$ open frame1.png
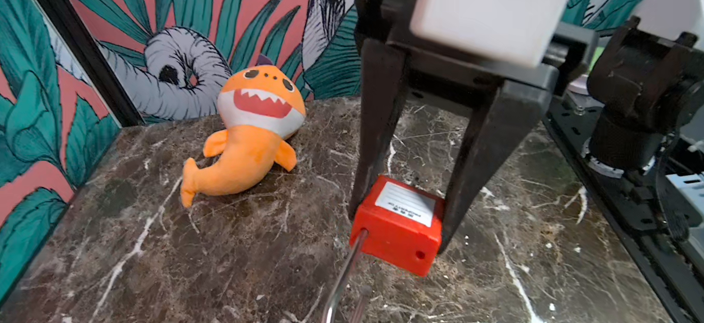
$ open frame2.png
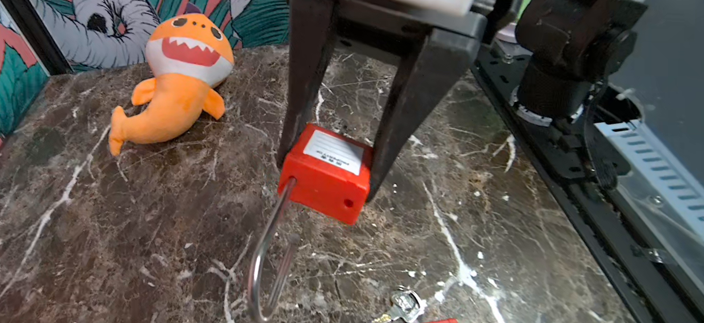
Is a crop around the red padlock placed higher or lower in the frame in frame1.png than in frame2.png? Lower
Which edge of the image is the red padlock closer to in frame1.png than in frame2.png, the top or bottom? Bottom
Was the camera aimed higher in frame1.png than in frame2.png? Yes
